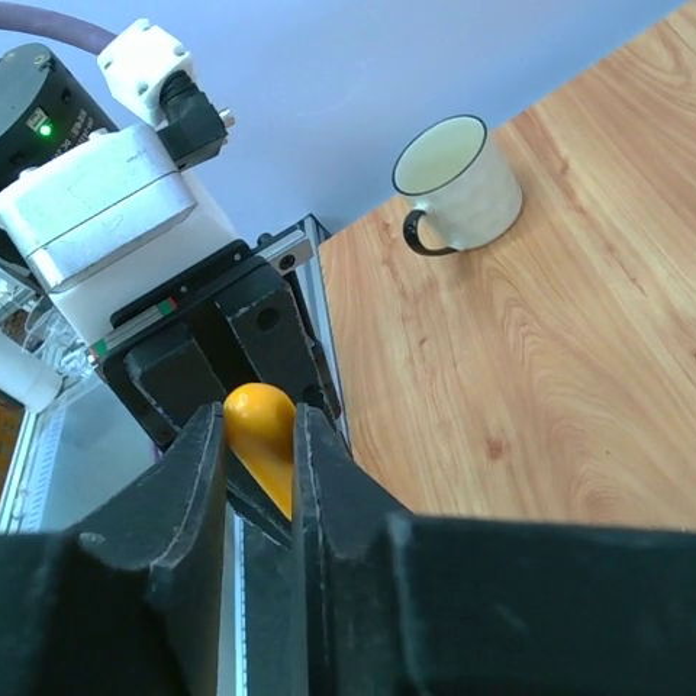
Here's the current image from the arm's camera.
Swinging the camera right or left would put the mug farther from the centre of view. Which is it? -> left
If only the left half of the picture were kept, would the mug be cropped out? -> yes
